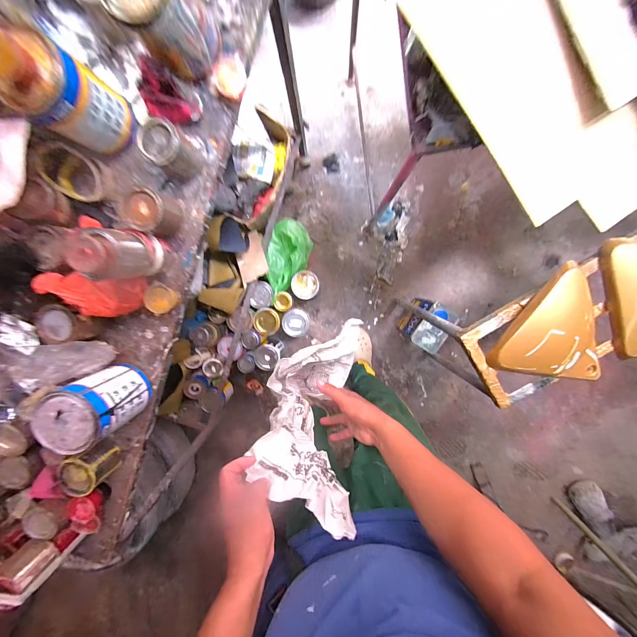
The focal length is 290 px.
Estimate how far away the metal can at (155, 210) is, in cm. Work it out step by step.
Opposite edges: (120, 201), (183, 224)
Physical span ≈ 11.2 cm
Span in the image = sqrt((183 - 120)^2 + (224 - 201)^2) = 67 px
Distance from the camera = focal length * physical span / span in the image = 290 * 11.2 / 67 = 48.5 cm
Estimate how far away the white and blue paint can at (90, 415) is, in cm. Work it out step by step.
Opposite edges: (37, 442), (142, 371)
Physical span ≈ 21.7 cm
Span in the image = sqrt((142 - 37)^2 + (442 - 371)^2) = 127 px
Distance from the camera = focal length * physical span / span in the image = 290 * 21.7 / 127 = 49.6 cm
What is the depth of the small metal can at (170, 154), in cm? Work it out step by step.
Opposite edges: (140, 126), (199, 173)
Physical span ≈ 12.3 cm
Span in the image = sqrt((199 - 140)^2 + (173 - 126)^2) = 75 px
Distance from the camera = focal length * physical span / span in the image = 290 * 12.3 / 75 = 47.6 cm
